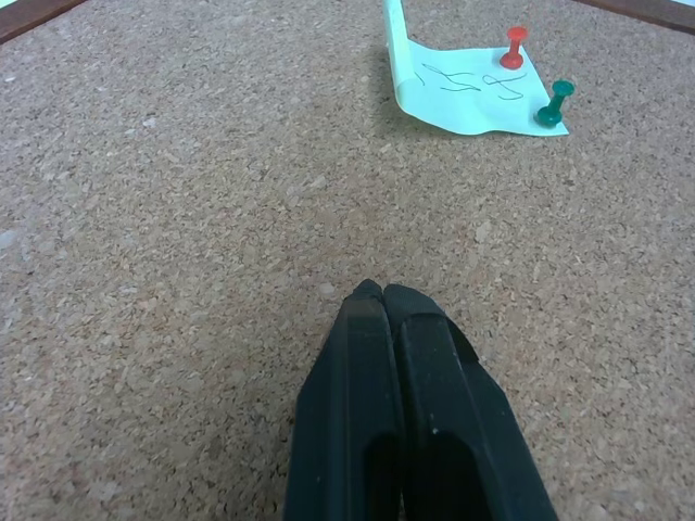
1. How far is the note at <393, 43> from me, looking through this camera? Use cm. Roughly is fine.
Close to 15 cm.
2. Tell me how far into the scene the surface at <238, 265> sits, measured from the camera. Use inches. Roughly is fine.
It's about 4 in away.
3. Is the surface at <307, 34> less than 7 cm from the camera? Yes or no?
no
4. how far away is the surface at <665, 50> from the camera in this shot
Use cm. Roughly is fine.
The depth is 17 cm.
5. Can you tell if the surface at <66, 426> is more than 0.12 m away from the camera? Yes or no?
no
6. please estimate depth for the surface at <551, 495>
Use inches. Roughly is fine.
Close to 3 in.
